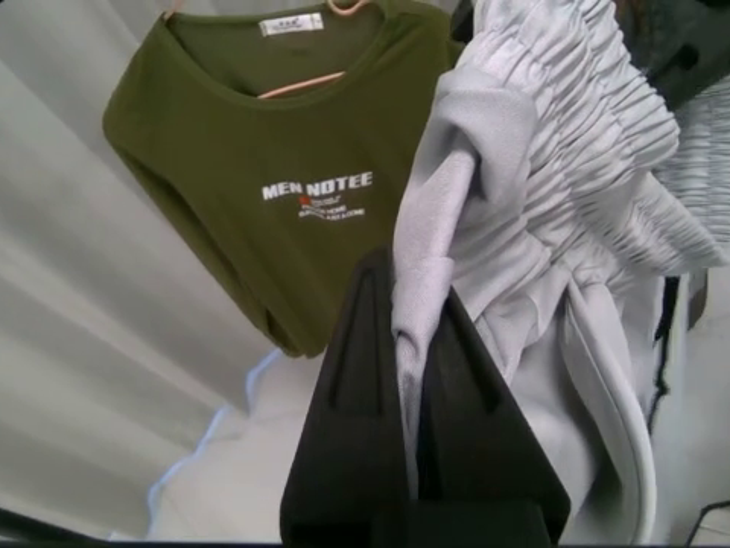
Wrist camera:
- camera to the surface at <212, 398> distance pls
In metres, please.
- 1.428 metres
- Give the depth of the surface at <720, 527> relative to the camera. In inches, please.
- 27.2 inches
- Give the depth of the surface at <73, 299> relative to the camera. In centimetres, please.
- 104.1 centimetres
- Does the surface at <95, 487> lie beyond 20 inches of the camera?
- yes
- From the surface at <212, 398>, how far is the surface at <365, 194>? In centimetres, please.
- 103.7 centimetres
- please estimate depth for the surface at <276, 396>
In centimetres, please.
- 146.7 centimetres
